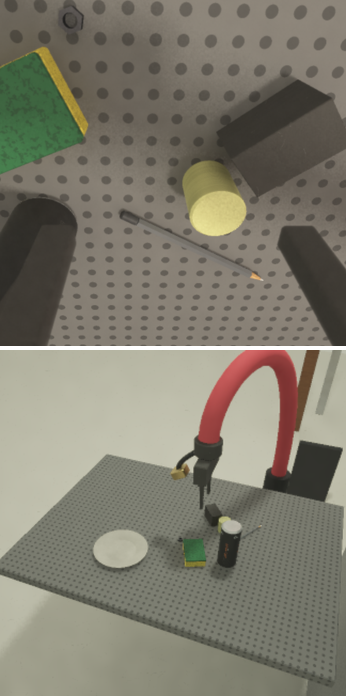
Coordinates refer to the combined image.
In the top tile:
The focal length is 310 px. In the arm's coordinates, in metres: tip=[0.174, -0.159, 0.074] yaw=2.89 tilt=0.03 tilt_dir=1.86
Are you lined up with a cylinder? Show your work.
Cylinder: at (212, 199)
Spot straight below the gripper: (157, 105)
Offset right in the image ≈ 0.034 m
Offset up in the image ≈ -0.046 m
Image right, in the arm's axes = (cos(yaw), sin(yaw)) = (cos(2.89), sin(2.89)) = (-0.969, 0.249)
Image up, in the arm's axes = (-sin(yaw), cos(yaw)) = (-0.249, -0.969)
Move = offset right * image right + offset up * image up = 0.034 * (-0.969, 0.249) + (-0.046) * (-0.249, -0.969) = (-0.021, 0.053) m
Target = tip + move = (0.174, -0.159) + (-0.021, 0.053) = (0.153, -0.106) m
Distance to move = sqrt((-0.021)^2 + 0.053^2) = 0.057 m
Lined up (within 0.02 m)? 0.057 >= 0.02, so no
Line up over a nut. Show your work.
Nut: at (64, 23)
Spot straight below the gripper: (157, 105)
Offset right in the image ≈ -0.054 m
Offset up in the image ≈ 0.049 m
Image right, in the arm's axes = (cos(yaw), sin(yaw)) = (cos(2.89), sin(2.89)) = (-0.969, 0.249)
Image up, in the arm's axes = (-sin(yaw), cos(yaw)) = (-0.249, -0.969)
Move = offset right * image right + offset up * image up = -0.054 * (-0.969, 0.249) + 0.049 * (-0.249, -0.969) = (0.040, -0.061) m
Target = tip + move = (0.174, -0.159) + (0.040, -0.061) = (0.214, -0.220) m
Distance to move = sqrt(0.040^2 + (-0.061)^2) = 0.073 m
Lined up before moving (within 0.02 m)? 0.073 >= 0.02, so no
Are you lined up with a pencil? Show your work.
Pencil: at (186, 245)
Spot straight below the gripper: (157, 105)
Offset right in the image ≈ 0.027 m
Offset up in the image ≈ -0.118 m
Image right, in the arm's axes = (cos(yaw), sin(yaw)) = (cos(2.89), sin(2.89)) = (-0.969, 0.249)
Image up, in the arm's axes = (-sin(yaw), cos(yaw)) = (-0.249, -0.969)
Move = offset right * image right + offset up * image up = 0.027 * (-0.969, 0.249) + (-0.118) * (-0.249, -0.969) = (0.003, 0.121) m
Target = tip + move = (0.174, -0.159) + (0.003, 0.121) = (0.177, -0.038) m
Distance to move = sqrt(0.003^2 + 0.121^2) = 0.121 m
Lined up (within 0.02 m)? 0.121 >= 0.02, so no
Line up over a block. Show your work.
Block: at (284, 136)
Spot straight below the gripper: (157, 105)
Offset right in the image ≈ 0.069 m
Offset up in the image ≈ -0.005 m
Image right, in the arm's axes = (cos(yaw), sin(yaw)) = (cos(2.89), sin(2.89)) = (-0.969, 0.249)
Image up, in the arm's axes = (-sin(yaw), cos(yaw)) = (-0.249, -0.969)
Move = offset right * image right + offset up * image up = 0.069 * (-0.969, 0.249) + (-0.005) * (-0.249, -0.969) = (-0.066, 0.022) m
Target = tip + move = (0.174, -0.159) + (-0.066, 0.022) = (0.108, -0.137) m
Distance to move = sqrt((-0.066)^2 + 0.022^2) = 0.070 m
Lined up before moving (within 0.02 m)? 0.070 >= 0.02, so no
